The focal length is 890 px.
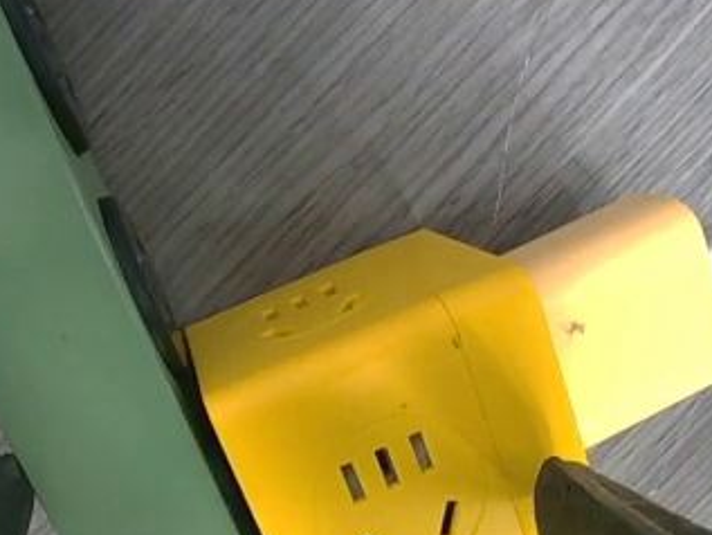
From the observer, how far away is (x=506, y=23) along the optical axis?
201 millimetres

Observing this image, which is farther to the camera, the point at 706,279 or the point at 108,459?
the point at 706,279

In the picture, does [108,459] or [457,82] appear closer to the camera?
[108,459]

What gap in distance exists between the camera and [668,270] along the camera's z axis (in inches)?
6.93

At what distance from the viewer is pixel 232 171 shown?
0.628 ft

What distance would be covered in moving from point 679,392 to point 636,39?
81 mm

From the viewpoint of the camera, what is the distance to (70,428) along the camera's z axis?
13.9 cm

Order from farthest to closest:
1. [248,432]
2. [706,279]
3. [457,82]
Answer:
1. [457,82]
2. [706,279]
3. [248,432]

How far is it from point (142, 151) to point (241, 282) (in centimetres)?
3.5

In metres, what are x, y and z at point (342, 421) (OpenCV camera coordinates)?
(-0.002, 0.025, 0.142)

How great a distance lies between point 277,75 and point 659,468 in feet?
0.454

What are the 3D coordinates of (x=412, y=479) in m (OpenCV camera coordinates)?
(0.009, 0.035, 0.145)

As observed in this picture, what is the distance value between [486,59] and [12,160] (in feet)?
0.358

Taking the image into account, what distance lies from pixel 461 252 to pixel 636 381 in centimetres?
4.6

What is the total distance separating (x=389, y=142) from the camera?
19.9 cm

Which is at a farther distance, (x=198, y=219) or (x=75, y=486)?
(x=198, y=219)

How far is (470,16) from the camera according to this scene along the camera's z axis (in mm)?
199

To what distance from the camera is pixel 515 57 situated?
0.203 m

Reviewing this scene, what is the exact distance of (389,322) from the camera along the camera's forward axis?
14.5cm

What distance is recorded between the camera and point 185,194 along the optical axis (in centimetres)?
19.0

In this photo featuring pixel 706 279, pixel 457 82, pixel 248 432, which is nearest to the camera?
pixel 248 432

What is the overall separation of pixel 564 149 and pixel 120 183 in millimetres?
100

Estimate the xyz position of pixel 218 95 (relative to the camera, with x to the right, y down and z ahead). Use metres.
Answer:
(-0.029, -0.036, 0.189)
